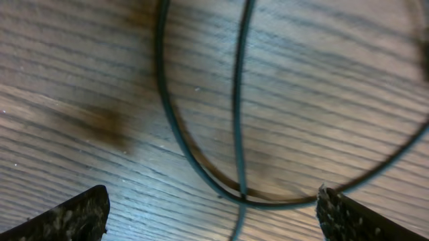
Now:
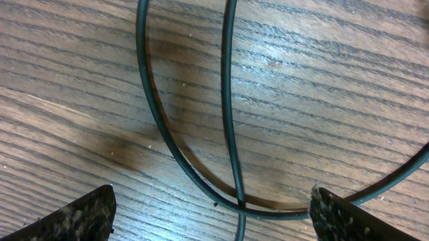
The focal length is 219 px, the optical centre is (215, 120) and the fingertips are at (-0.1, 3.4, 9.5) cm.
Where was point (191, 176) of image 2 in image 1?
[200, 174]
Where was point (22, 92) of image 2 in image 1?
[33, 92]
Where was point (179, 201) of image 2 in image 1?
[187, 195]
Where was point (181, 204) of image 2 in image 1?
[189, 197]
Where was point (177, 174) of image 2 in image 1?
[186, 171]
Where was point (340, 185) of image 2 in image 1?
[329, 179]
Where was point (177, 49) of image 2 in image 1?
[192, 56]
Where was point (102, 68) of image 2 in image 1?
[116, 71]
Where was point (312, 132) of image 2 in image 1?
[309, 134]
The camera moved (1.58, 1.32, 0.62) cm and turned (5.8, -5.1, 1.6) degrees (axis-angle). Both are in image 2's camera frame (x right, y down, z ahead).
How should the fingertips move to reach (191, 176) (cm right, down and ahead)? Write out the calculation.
Match in image 1: (200, 174)
Lens distortion: small
Without the rotation = (200, 174) rotated by (-5.8, 5.1, -1.6) degrees = (221, 198)
Disparity in x = 221 - 191 = 30 px
Pixels from centre = 221 - 215 = 6 px
Depth = (focal length * move right - pixels from centre * move ahead) / disparity = (219 * 1.58 - 6 * 0.62) / 30 = (346.02 - 3.72) / 30 = 342.3 / 30 = 11.4 cm
Right of the camera = (x - centre x) * depth / focal length = (191 - 215) * 11.4 / 219 = -1.2 cm
Down from the camera = (y - centre y) * depth / focal length = (176 - 120) * 11.4 / 219 = 2.9 cm
Offset = (right, down, depth) - fingertips = (-1.2, 2.9, 11.4) - (-0.1, 3.4, 9.5) = (-1.1, -0.5, 1.9) cm
Would closing now pinch that exact spot? no
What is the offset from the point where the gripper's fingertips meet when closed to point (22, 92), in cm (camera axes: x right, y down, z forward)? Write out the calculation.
Match in image 1: (33, 92)
Lens distortion: small
Without the rotation = (33, 92) rotated by (-5.8, 5.1, -1.6) degrees = (64, 120)
Disparity in x = 64 - 22 = 42 px
Pixels from centre = 64 - 215 = -151 px
Depth = (focal length * move right - pixels from centre * move ahead) / disparity = (219 * 1.58 - (-151) * 0.62) / 42 = (346.02 - (-93.62)) / 42 = 439.64 / 42 = 10.5 cm
Right of the camera ≈ -9.4 cm
Down from the camera ≈ -1.4 cm
Offset = (right, down, depth) - fingertips = (-9.4, -1.4, 10.5) - (-0.1, 3.4, 9.5) = (-9.3, -4.8, 1.0) cm
Would closing now pinch that exact spot? no
